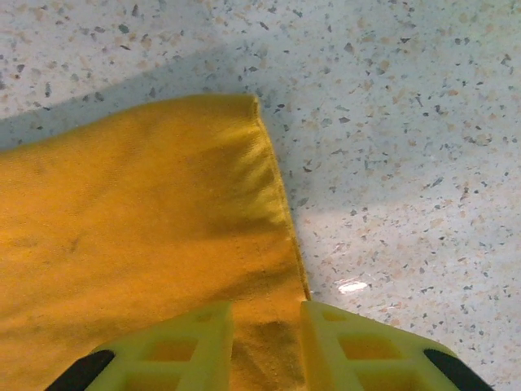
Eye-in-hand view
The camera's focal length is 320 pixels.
- Would you say the cloth at (143, 216) is left or right of the gripper?
- From the hand's current position, the cloth at (143, 216) is to the left.
